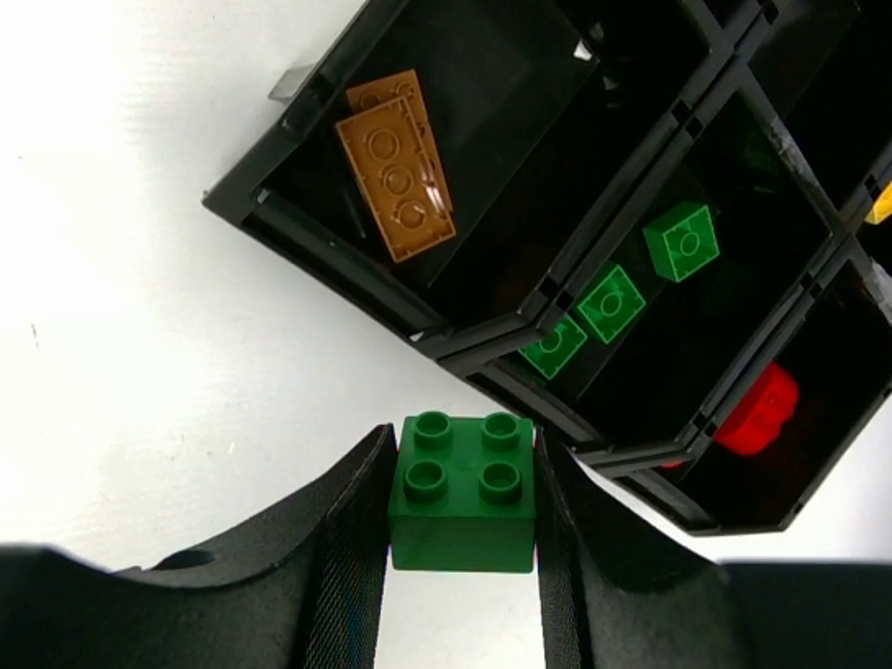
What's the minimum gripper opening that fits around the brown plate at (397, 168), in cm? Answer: Approximately 3 centimeters.
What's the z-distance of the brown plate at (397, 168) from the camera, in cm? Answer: Approximately 27 centimeters.
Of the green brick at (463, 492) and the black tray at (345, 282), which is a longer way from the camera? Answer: The black tray.
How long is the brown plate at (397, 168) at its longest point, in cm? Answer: Approximately 6 centimeters.
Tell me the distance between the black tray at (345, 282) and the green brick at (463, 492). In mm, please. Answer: Approximately 159 millimeters.
